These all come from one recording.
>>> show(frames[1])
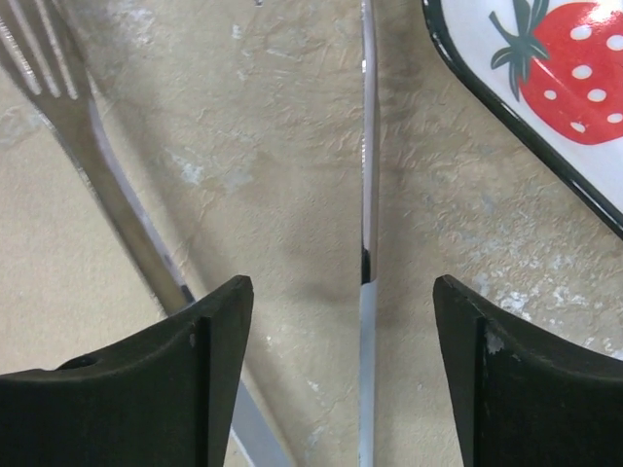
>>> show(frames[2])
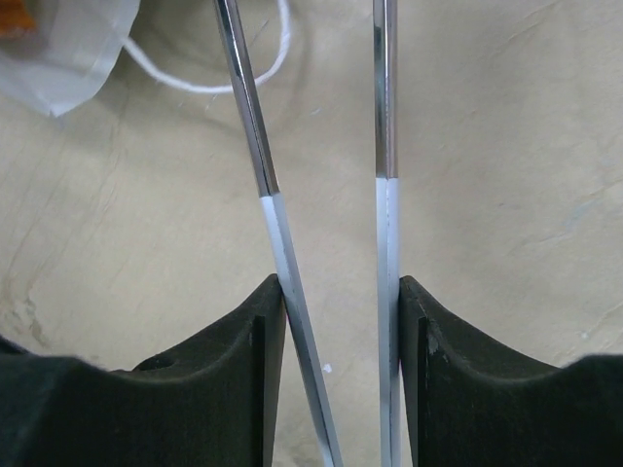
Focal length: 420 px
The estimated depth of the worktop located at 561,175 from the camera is 20 centimetres.
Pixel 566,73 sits 20 centimetres from the camera.
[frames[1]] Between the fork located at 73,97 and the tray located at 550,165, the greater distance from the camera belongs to the fork.
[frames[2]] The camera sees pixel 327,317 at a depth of 25 centimetres.
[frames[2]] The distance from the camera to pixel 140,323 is 30 centimetres.
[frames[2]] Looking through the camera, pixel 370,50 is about 23 centimetres away.
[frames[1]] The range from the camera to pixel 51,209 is 19 centimetres.
